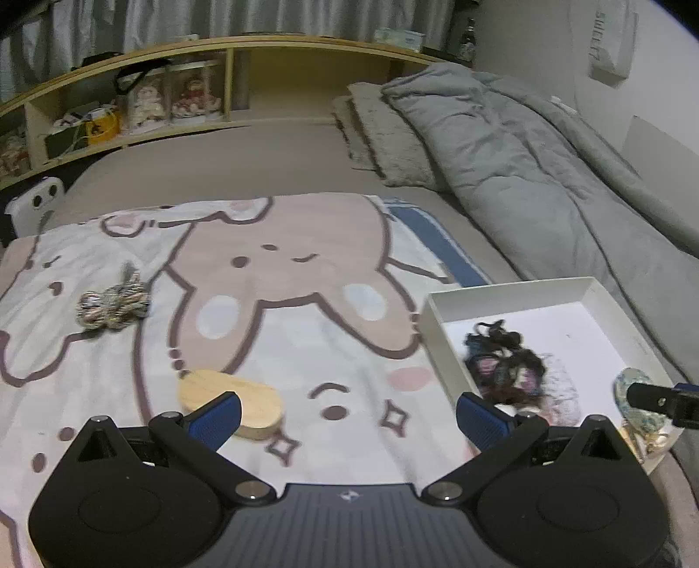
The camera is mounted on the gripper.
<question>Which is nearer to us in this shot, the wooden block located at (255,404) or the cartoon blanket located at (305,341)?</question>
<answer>The wooden block.</answer>
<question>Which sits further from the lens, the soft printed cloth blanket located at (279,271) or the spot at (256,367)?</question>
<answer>The soft printed cloth blanket located at (279,271).</answer>
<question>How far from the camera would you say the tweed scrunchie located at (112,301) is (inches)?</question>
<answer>11.1 inches.</answer>
